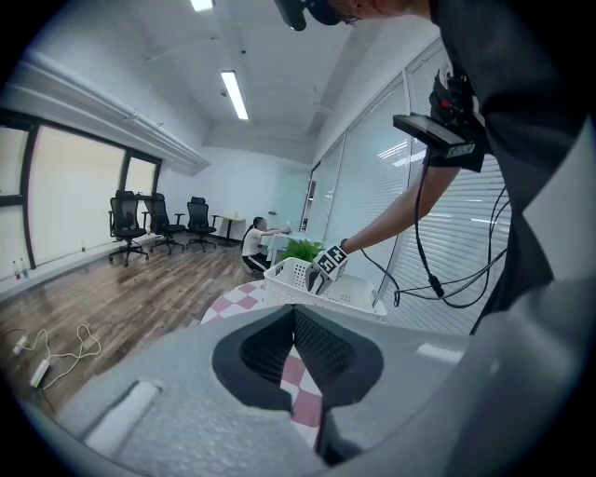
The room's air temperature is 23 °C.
What is the distance between the camera and the surface at (312,107)? Round it.
2.3 m

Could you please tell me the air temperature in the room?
The air temperature in the room is 23 °C.

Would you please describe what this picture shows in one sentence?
A gripper-mounted camera looks out over a pink and white checked surface with a white basket, where someone is reaching in, while another person crouches further back in an office-like room with a wooden floor.

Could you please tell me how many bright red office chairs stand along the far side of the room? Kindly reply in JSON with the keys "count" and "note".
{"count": 3, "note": "The office chairs are black, not bright red."}

Can you tell how far the person at pixel (253,244) is from the camera? Round it.
2.3 m

distance from camera to the surface at (284,197)? Round it.
3.7 m

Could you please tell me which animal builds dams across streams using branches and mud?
The beaver.

Given the surface at (237,294) and the surface at (346,182), return the one closer to the camera.
the surface at (237,294)

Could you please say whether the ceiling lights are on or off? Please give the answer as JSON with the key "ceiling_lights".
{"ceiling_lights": "on"}

